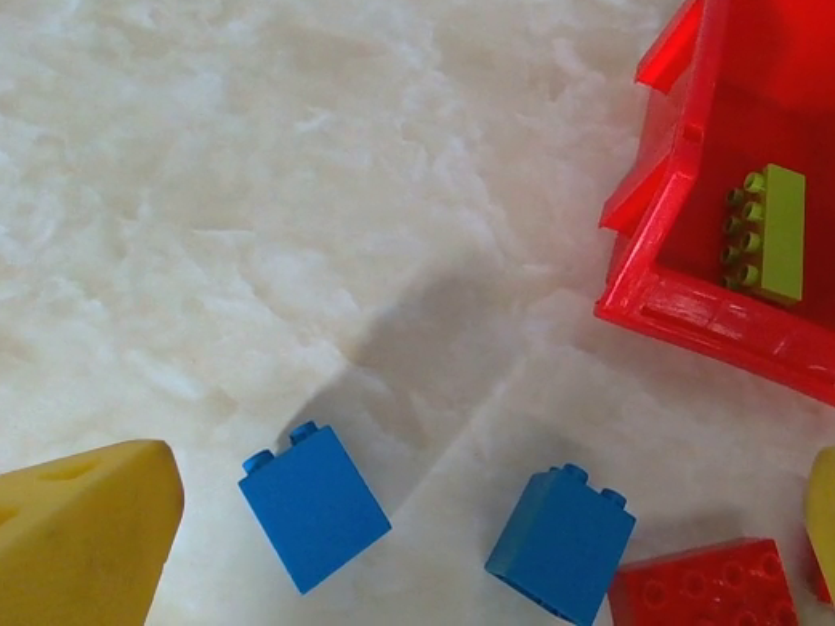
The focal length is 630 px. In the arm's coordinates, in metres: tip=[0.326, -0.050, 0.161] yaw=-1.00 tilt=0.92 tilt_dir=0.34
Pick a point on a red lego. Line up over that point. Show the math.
Red lego: pixel (728, 585)
Spot straight below the gripper: (384, 507)
Gap right in the picture: about 0.125 m
Gap up in the picture: about -0.023 m
Picture right, in the arm's axes = (cos(yaw), sin(yaw)) = (cos(-1.00), sin(-1.00)) = (0.540, -0.841)
Picture up, in the arm's axes = (-sin(yaw), cos(yaw)) = (0.841, 0.540)
Move = gap right * picture right + gap up * picture up = 0.125 * (0.540, -0.841) + (-0.023) * (0.841, 0.540) = (0.048, -0.118) m
Goal = tip + move = (0.326, -0.050) + (0.048, -0.118) = (0.374, -0.168) m
Length of the move = sqrt(0.048^2 + (-0.118)^2) = 0.127 m
Lined up already (within 0.02 m)? 0.127 >= 0.02, so no
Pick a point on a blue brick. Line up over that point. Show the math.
Blue brick: pixel (318, 513)
Spot straight below the gripper: (384, 507)
Gap right in the picture: about -0.020 m
Gap up in the picture: about -0.001 m
Picture right, in the arm's axes = (cos(yaw), sin(yaw)) = (cos(-1.00), sin(-1.00)) = (0.540, -0.841)
Picture up, in the arm's axes = (-sin(yaw), cos(yaw)) = (0.841, 0.540)
Move = gap right * picture right + gap up * picture up = -0.020 * (0.540, -0.841) + (-0.001) * (0.841, 0.540) = (-0.012, 0.016) m
Goal = tip + move = (0.326, -0.050) + (-0.012, 0.016) = (0.314, -0.034) m
Length of the move = sqrt((-0.012)^2 + 0.016^2) = 0.02000 m
Lined up already (within 0.02 m)? 0.02000 >= 0.02, so no
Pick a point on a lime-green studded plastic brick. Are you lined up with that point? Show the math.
Lime-green studded plastic brick: pixel (763, 253)
Spot straight below the gripper: (384, 507)
Gap right in the picture: about 0.153 m
Gap up in the picture: about 0.103 m
Picture right, in the arm's axes = (cos(yaw), sin(yaw)) = (cos(-1.00), sin(-1.00)) = (0.540, -0.841)
Picture up, in the arm's axes = (-sin(yaw), cos(yaw)) = (0.841, 0.540)
Move = gap right * picture right + gap up * picture up = 0.153 * (0.540, -0.841) + 0.103 * (0.841, 0.540) = (0.169, -0.073) m
Goal = tip + move = (0.326, -0.050) + (0.169, -0.073) = (0.495, -0.123) m
Length of the move = sqrt(0.169^2 + (-0.073)^2) = 0.184 m
Lined up (within 0.02 m)? 0.184 >= 0.02, so no
